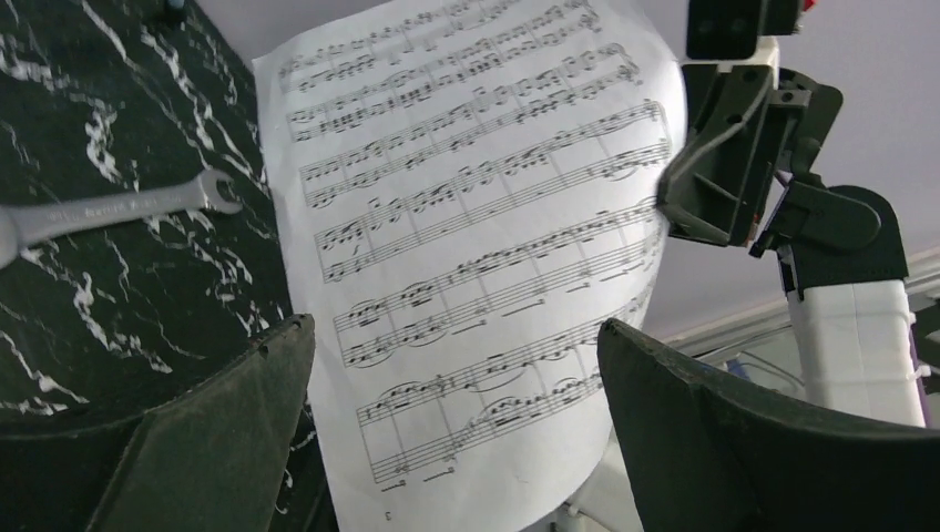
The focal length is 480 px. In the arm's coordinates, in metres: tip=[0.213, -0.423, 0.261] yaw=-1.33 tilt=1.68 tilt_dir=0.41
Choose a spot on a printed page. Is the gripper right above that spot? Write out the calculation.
Printed page: pixel (474, 121)
Where the gripper would land: (32, 514)
Gap right in the image ~ -0.010 m (measured parallel to the ground, though from here the point appears right of the landing spot)
Gap up in the image ~ 0.125 m
Image right, in the arm's axes = (cos(yaw), sin(yaw)) = (cos(-1.33), sin(-1.33)) = (0.238, -0.971)
Image up, in the arm's axes = (-sin(yaw), cos(yaw)) = (0.971, 0.238)
Move = gap right * image right + gap up * image up = -0.010 * (0.238, -0.971) + 0.125 * (0.971, 0.238) = (0.119, 0.039) m
Target = tip + move = (0.213, -0.423) + (0.119, 0.039) = (0.332, -0.384) m
Length of the move = sqrt(0.119**2 + 0.039**2) = 0.125 m
Lined up (within 0.02 m)? 0.125 >= 0.02, so no
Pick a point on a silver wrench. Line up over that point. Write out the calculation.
Silver wrench: pixel (30, 224)
Where the gripper would land: (32, 514)
Gap right in the image ~ -0.096 m
Gap up in the image ~ 0.124 m
Image right, in the arm's axes = (cos(yaw), sin(yaw)) = (cos(-1.33), sin(-1.33)) = (0.238, -0.971)
Image up, in the arm's axes = (-sin(yaw), cos(yaw)) = (0.971, 0.238)
Move = gap right * image right + gap up * image up = -0.096 * (0.238, -0.971) + 0.124 * (0.971, 0.238) = (0.098, 0.123) m
Target = tip + move = (0.213, -0.423) + (0.098, 0.123) = (0.311, -0.300) m
Length of the move = sqrt(0.098**2 + 0.123**2) = 0.157 m
Lined up before the move (within 0.02 m)? 0.157 >= 0.02, so no
